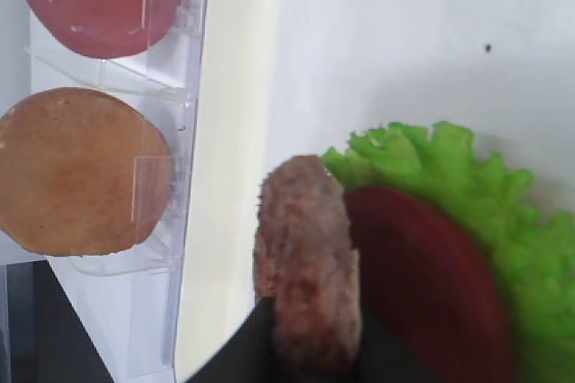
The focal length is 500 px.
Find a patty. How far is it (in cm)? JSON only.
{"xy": [305, 264], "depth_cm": 8.7}
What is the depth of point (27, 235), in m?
0.257
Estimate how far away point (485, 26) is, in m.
0.140
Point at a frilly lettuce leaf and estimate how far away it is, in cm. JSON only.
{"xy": [519, 278], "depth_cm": 11.4}
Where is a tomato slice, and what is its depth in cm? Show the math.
Location: (432, 291)
Endpoints: (347, 196), (514, 371)
Span in the image = sqrt((514 - 347)^2 + (371 - 196)^2) = 242 px
Real span: about 6.3 cm
Distance = focal length * real span / span in the image = 500 * 6.3 / 242 = 13.0 cm
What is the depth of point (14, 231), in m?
0.254
